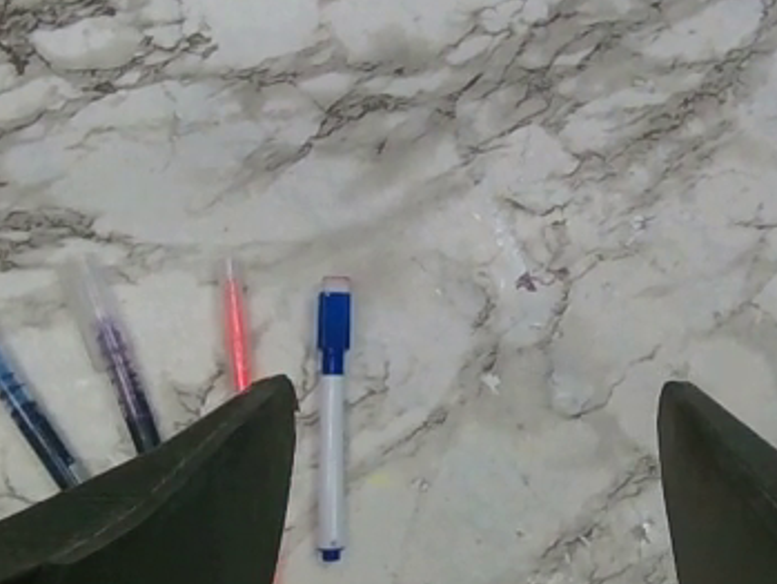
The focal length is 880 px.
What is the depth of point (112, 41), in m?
0.35
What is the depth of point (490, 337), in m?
0.37
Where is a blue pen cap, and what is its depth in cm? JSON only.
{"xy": [335, 302], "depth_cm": 34.9}
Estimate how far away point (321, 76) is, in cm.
37.4
